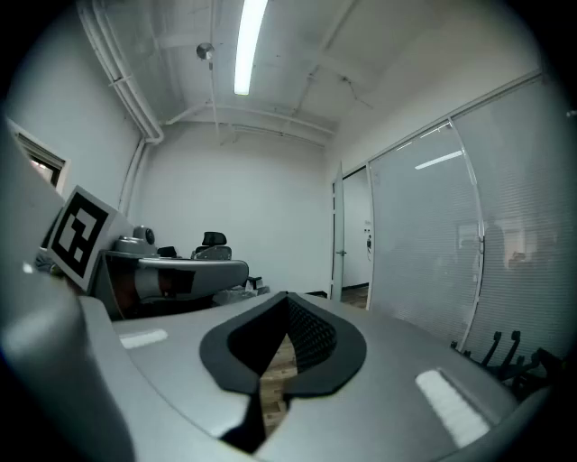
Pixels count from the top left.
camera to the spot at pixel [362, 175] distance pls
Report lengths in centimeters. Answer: 183.4 centimeters
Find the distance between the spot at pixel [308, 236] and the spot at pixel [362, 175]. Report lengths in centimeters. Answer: 137.4 centimeters
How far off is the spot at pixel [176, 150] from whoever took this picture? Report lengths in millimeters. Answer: 1852 millimeters
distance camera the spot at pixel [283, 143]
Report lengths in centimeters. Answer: 250.4 centimeters
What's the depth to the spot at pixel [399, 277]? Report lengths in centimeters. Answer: 120.8 centimeters
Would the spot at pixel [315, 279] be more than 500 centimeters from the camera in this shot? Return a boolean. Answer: False
